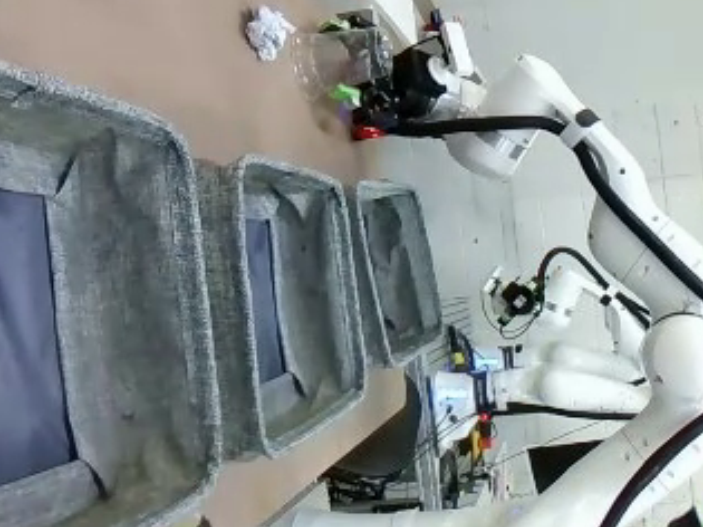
<question>I'm checking: the point at (313, 39) further than 80 centimeters from the camera? True or false?</question>
<answer>True</answer>
<question>Estimate the distance between the camera and the point at (554, 409). Answer in cm.</question>
<answer>202</answer>
<question>Is the point at (570, 398) more in the foreground than the point at (79, 5)? True or false?</question>
<answer>False</answer>
<question>Range to the point at (193, 211) in cm?</question>
<answer>48</answer>
